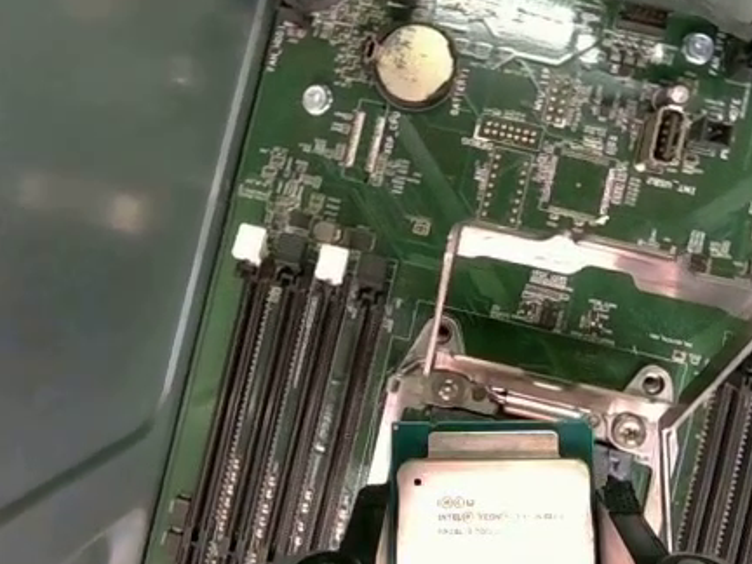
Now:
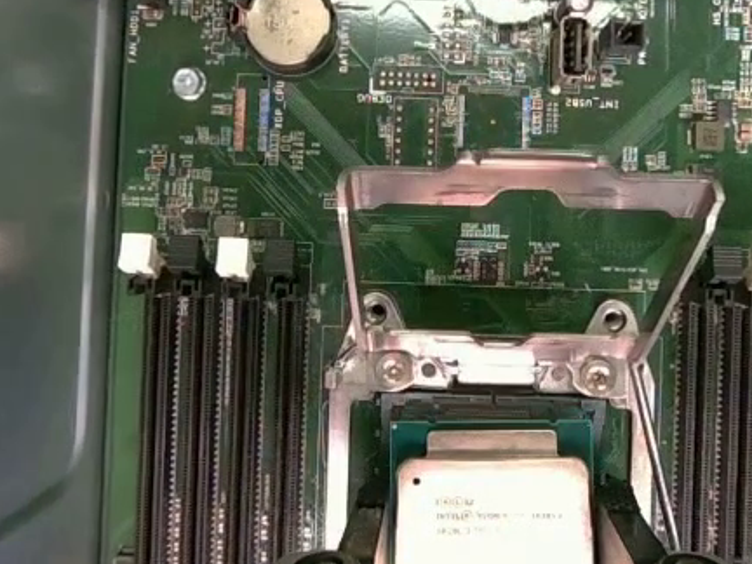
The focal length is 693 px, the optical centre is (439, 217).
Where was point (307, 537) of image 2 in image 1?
[342, 518]
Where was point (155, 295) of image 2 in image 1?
[254, 280]
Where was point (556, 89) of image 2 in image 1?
[641, 167]
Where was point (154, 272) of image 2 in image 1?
[259, 261]
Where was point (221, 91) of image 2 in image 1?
[343, 111]
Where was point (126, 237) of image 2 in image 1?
[244, 228]
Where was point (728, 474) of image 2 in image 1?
[730, 545]
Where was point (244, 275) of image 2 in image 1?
[338, 282]
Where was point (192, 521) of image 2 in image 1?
[245, 482]
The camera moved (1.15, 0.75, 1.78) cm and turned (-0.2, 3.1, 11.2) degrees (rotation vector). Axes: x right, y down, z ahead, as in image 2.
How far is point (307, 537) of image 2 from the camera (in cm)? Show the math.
Match in image 1: (342, 518)
Lens distortion: small
Corrected for the turn = (342, 518) rotated by (0.2, -3.1, -11.2) degrees = (365, 534)
Shift in x = 365 - 307 = 58 px
Pixels from centre = 365 - 439 = -74 px
Depth = (focal length * move right - pixels from centre * move ahead) / shift = (693 * 1.15 - (-74) * 1.78) / 58 = (796.95 - (-131.72)) / 58 = 928.67 / 58 = 16.0 cm
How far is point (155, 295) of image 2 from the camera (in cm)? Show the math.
Match in image 1: (254, 280)
Lens distortion: small
Corrected for the turn = (254, 280) rotated by (0.2, -3.1, -11.2) degrees = (229, 317)
Shift in x = 229 - 155 = 74 px
Pixels from centre = 229 - 439 = -210 px
Depth = (focal length * move right - pixels from centre * move ahead) / shift = (693 * 1.15 - (-210) * 1.78) / 74 = (796.95 - (-373.8)) / 74 = 1170.75 / 74 = 15.8 cm
